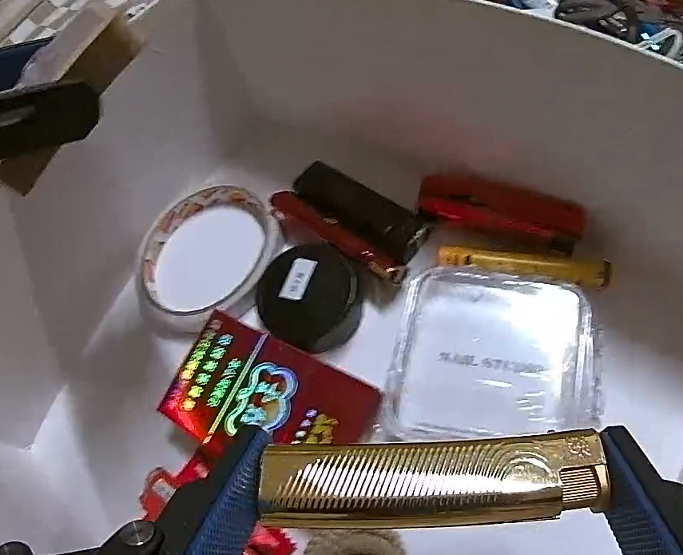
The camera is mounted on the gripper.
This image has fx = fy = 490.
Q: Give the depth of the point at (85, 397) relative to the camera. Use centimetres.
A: 25.5 cm
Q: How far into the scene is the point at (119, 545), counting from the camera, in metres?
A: 0.073 m
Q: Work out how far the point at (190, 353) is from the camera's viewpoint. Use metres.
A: 0.218 m
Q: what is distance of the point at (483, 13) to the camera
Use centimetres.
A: 15.2 cm
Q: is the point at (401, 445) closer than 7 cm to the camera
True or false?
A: False
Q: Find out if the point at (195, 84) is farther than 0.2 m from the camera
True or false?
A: True
